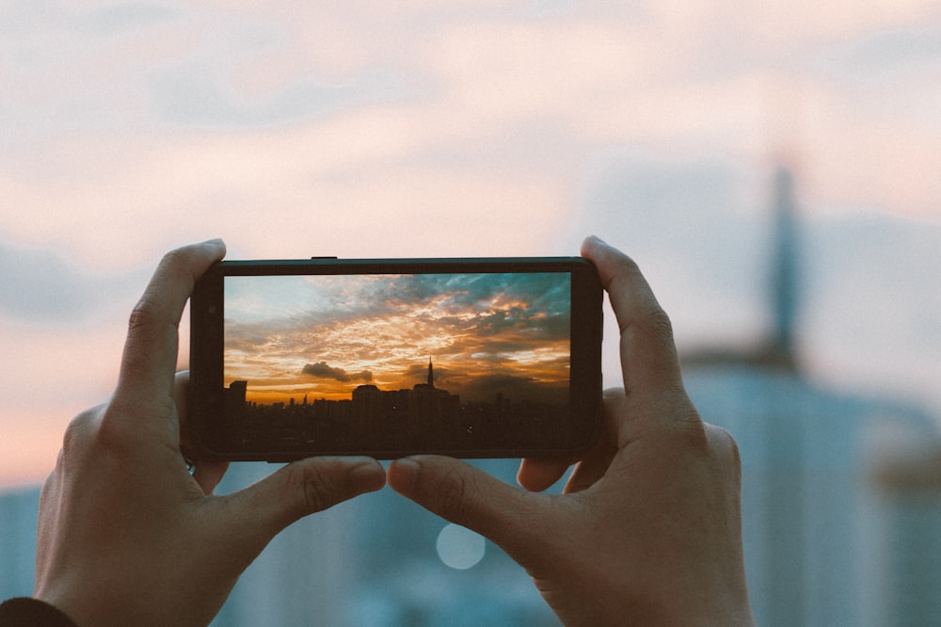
In reality, the black smartphone located at (395, 359) is 72 millimeters wide.
Measured from the camera, the black smartphone located at (395, 359) is 378 millimeters away.
The longest side of the black smartphone located at (395, 359) is approximately 150 millimeters.
